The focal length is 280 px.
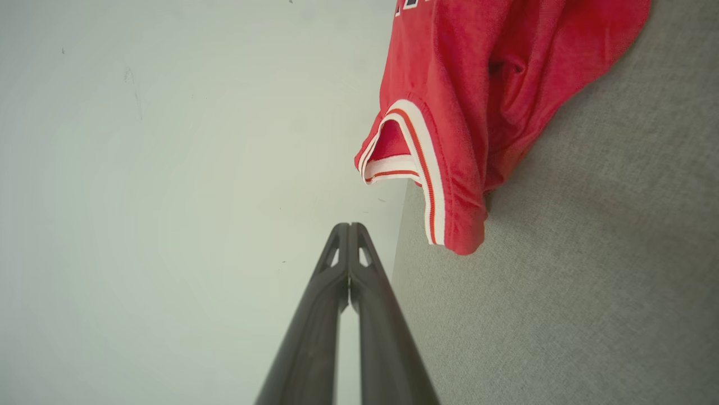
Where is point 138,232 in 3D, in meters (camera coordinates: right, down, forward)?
(-0.462, 0.063, 0.573)

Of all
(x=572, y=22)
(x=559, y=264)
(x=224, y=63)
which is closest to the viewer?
(x=572, y=22)

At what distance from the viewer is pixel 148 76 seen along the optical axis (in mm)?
479

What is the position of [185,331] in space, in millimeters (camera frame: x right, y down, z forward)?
(-412, 309, 651)

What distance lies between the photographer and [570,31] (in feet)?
0.367

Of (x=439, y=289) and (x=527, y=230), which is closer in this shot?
(x=527, y=230)

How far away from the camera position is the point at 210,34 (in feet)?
1.555

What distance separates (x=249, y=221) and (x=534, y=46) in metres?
0.572

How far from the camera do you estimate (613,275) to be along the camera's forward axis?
0.380 feet

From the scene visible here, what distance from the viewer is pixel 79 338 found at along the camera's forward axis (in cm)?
62.1

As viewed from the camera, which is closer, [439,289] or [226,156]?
[439,289]

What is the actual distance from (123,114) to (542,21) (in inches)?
25.14

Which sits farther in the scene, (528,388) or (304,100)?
(304,100)

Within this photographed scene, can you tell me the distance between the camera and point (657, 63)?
9.7 cm

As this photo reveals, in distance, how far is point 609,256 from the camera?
0.117 metres

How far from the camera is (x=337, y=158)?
1.888ft

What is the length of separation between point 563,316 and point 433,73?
14.2cm

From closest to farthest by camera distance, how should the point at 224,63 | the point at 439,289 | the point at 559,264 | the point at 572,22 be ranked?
the point at 572,22 → the point at 559,264 → the point at 439,289 → the point at 224,63

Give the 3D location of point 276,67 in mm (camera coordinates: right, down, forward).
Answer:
(-148, -248, 505)

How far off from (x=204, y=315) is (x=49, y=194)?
39.7 cm

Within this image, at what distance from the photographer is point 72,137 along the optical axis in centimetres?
48.3

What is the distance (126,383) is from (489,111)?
99.8 cm

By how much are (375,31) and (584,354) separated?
53.0 cm
